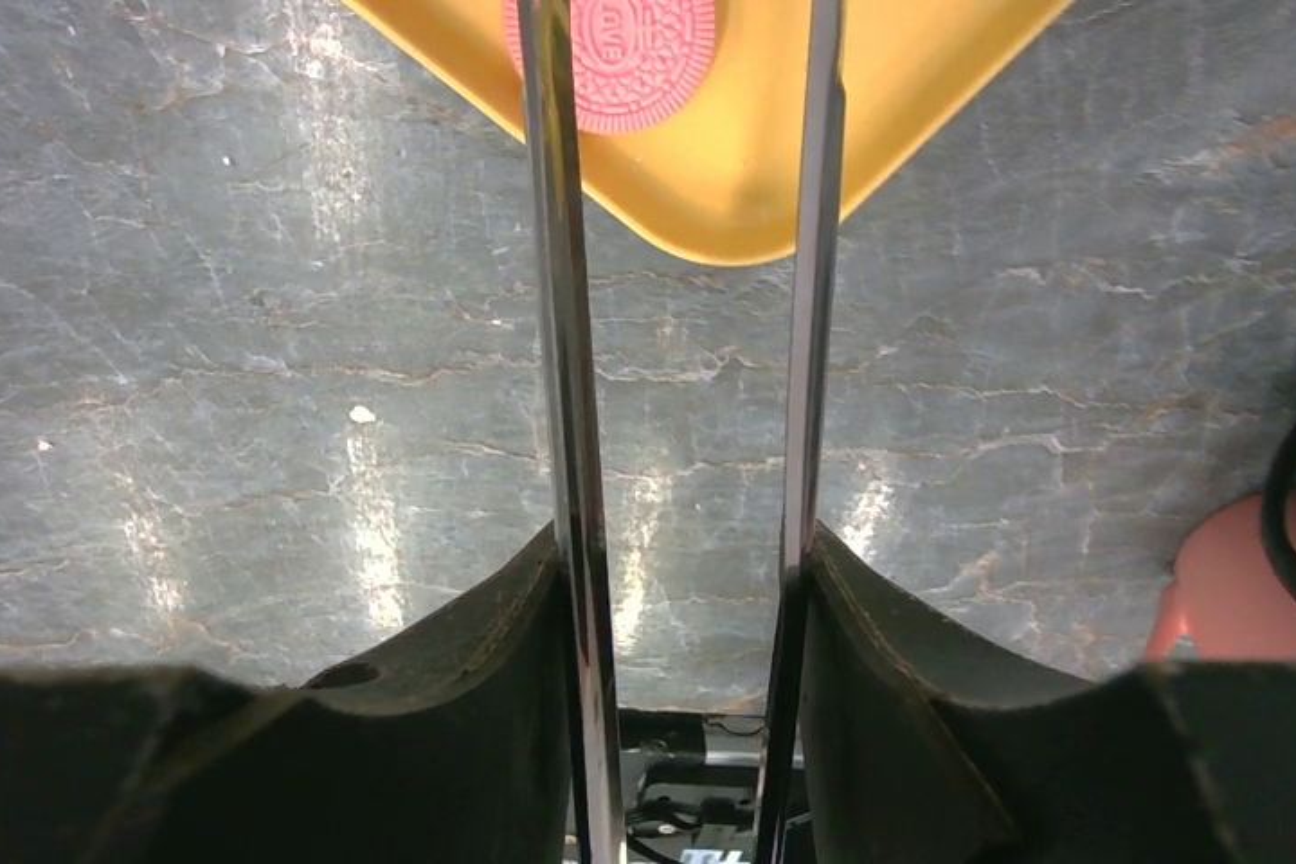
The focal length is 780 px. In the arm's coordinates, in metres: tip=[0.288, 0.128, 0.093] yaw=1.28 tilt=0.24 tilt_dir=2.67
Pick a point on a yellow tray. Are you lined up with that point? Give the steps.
Yellow tray: pixel (692, 179)
Where the gripper would land: (674, 314)
Error right in the image ≈ 0.005 m
Error up in the image ≈ 0.040 m
Image right, in the arm's axes = (cos(yaw), sin(yaw)) = (cos(1.28), sin(1.28)) = (0.287, 0.958)
Image up, in the arm's axes = (-sin(yaw), cos(yaw)) = (-0.958, 0.287)
Move = error right × image right + error up × image up = 0.005 × (0.287, 0.958) + 0.040 × (-0.958, 0.287) = (-0.037, 0.016) m
Target = tip + move = (0.288, 0.128) + (-0.037, 0.016) = (0.251, 0.144) m
Length of the move = √((-0.037)² + 0.016²) = 0.040 m
Lined up (within 0.02 m)? 0.040 ≥ 0.02, so no
